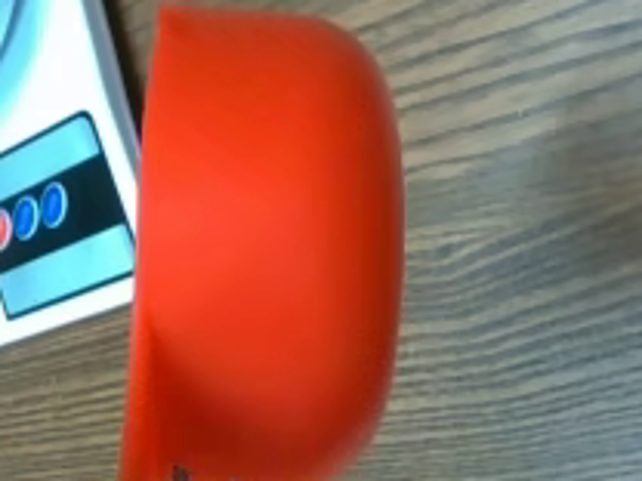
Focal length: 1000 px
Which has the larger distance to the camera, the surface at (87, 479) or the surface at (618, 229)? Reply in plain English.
Farther: the surface at (87, 479)
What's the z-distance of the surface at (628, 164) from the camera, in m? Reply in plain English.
Roughly 0.255 m.
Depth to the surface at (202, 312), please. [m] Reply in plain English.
It's roughly 0.102 m from the lens.
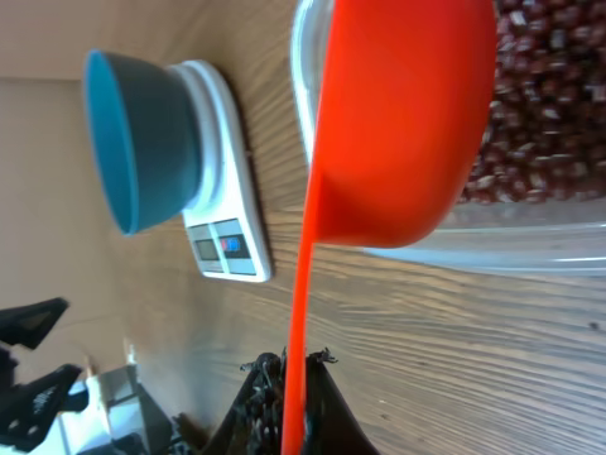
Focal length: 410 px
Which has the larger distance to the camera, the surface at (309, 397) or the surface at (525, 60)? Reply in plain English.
Farther: the surface at (525, 60)
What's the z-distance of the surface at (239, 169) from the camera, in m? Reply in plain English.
Roughly 0.356 m.
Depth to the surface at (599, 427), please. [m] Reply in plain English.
It's roughly 0.171 m from the lens.
